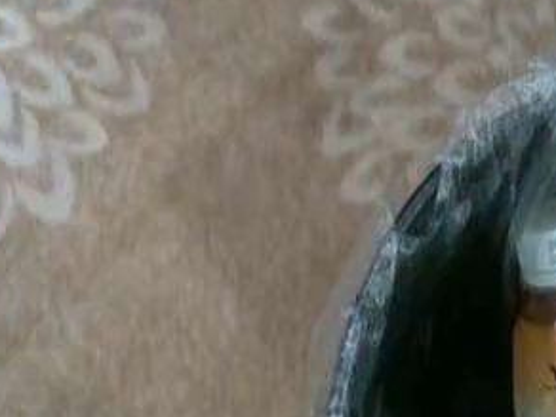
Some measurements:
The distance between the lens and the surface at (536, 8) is 605 mm.
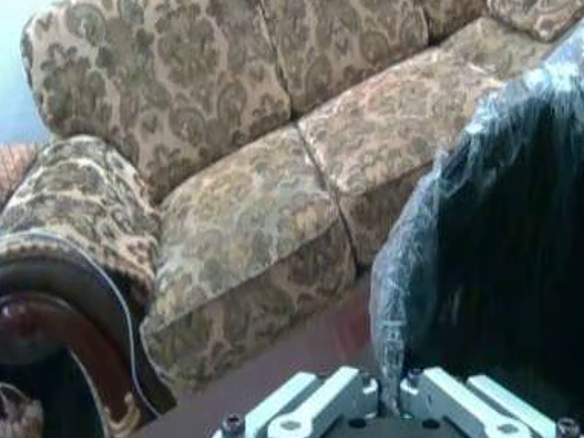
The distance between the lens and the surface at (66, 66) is 1650 mm.
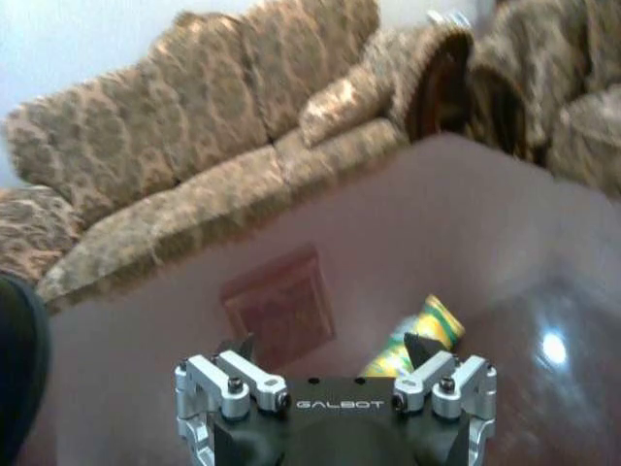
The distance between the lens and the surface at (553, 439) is 310 mm.
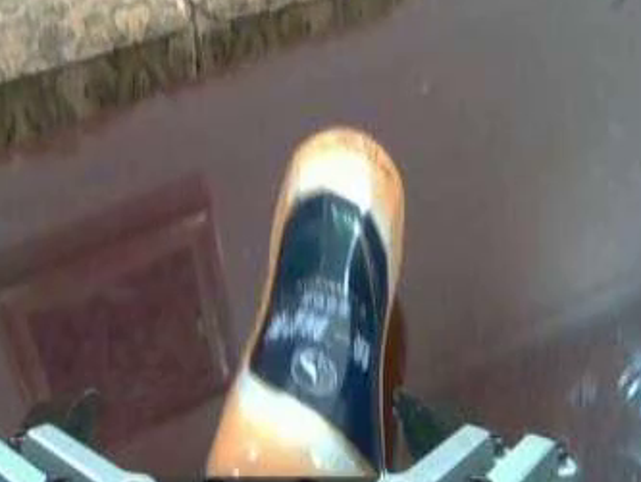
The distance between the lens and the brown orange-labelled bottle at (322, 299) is 248 mm.
